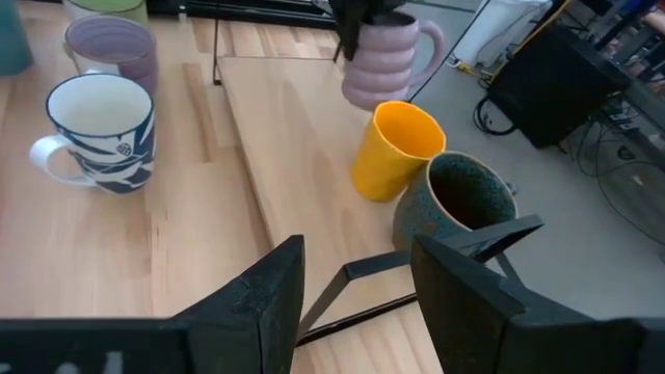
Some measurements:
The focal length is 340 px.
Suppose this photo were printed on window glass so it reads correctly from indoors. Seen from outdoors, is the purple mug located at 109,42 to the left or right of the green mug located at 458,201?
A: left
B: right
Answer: B: right
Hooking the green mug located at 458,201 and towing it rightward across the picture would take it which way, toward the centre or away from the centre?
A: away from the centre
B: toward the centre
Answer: A: away from the centre
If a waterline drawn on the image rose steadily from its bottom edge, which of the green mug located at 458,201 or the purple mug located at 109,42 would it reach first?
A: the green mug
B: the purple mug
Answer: A: the green mug
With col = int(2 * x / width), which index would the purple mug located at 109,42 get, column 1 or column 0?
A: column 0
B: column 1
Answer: A: column 0
